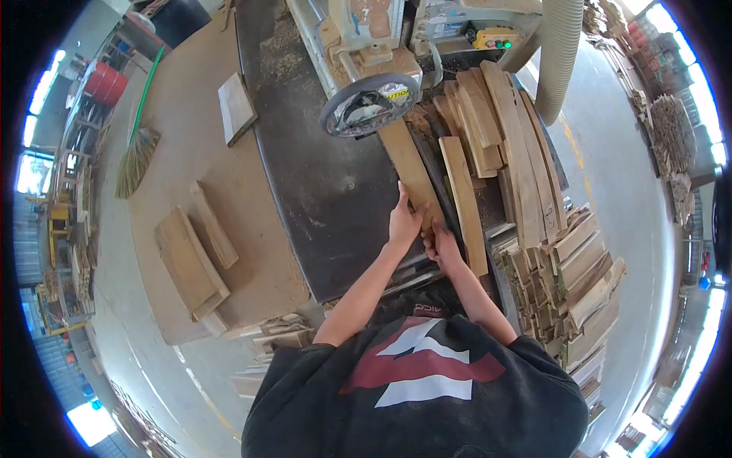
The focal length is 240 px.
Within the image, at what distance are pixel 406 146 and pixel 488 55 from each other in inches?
21.25

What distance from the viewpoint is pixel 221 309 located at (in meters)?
0.605

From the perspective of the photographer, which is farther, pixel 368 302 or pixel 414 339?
pixel 368 302

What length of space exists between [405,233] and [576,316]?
81.4 centimetres

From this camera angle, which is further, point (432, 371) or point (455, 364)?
point (455, 364)

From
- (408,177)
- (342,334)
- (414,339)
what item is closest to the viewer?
(414,339)

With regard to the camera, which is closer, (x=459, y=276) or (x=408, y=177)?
(x=459, y=276)

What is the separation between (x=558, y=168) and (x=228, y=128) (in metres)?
1.092

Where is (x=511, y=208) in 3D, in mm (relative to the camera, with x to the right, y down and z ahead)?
(379, -39, 561)

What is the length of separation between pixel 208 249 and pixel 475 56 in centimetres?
111.2

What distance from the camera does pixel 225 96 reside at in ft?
1.936

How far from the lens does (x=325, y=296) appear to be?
0.603 meters

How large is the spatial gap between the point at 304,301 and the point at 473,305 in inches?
17.44

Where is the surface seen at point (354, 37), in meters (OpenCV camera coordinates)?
(-0.037, -0.374, 0.364)

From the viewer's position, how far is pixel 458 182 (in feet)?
1.718

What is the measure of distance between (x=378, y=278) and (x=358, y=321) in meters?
0.095

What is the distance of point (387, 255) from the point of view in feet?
1.601

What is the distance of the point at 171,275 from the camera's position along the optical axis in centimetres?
50.6

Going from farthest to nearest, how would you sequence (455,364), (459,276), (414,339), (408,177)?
1. (408,177)
2. (459,276)
3. (414,339)
4. (455,364)

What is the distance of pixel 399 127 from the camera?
0.574 m

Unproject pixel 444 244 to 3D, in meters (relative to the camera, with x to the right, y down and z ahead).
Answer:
(0.164, 0.049, 0.515)

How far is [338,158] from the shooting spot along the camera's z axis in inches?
23.63

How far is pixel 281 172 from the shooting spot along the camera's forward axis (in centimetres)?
59.9
